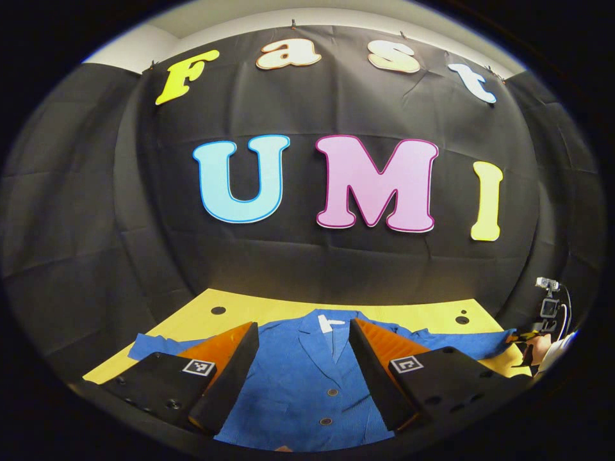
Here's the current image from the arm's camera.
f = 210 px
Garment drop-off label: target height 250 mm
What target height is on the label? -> 250 mm
Can you tell how far pixel (x=161, y=301) is from the camera? A rough figure will do. Answer in a sentence. -> Pixel (x=161, y=301) sits 77 centimetres from the camera.
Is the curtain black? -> Yes, the curtain is black.
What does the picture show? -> A fisheye view of a blue buttoned garment lying on a yellow table, with gripper jaws in front and colorful letters on a black curtain behind.
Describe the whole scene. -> A blue garment with buttons and long sleeves is spread on a yellow table, with two black and orange gripper jaws reaching over it. Behind the table hangs a black curtain decorated with large colorful letters. The fisheye lens leaves dark edges around the view.
How far away does pixel (x=187, y=298) sit from the point where this was shot? A rough figure will do. Answer in a sentence. -> The camera's distance to pixel (x=187, y=298) comes out to 87 centimetres.
From where the camera is, is the white neck tag located at (x=326, y=323) the more distant one compared to the yellow wooden table located at (x=250, y=309)? -> no
